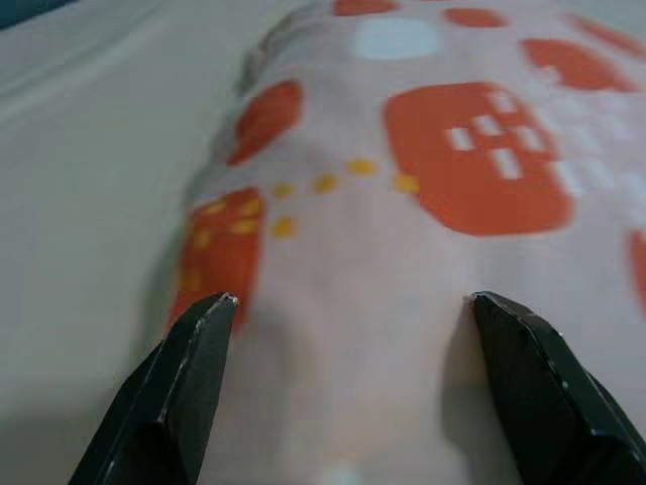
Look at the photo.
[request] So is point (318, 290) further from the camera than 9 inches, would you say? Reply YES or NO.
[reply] NO
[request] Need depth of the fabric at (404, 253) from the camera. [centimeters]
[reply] Depth: 11.7 centimeters.
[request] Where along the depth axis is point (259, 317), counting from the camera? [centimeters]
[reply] 10.8 centimeters, roughly.
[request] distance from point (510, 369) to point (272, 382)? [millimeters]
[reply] Roughly 55 millimeters.
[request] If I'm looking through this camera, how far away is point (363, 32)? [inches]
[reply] About 8.5 inches.
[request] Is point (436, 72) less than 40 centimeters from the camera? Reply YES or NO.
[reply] YES
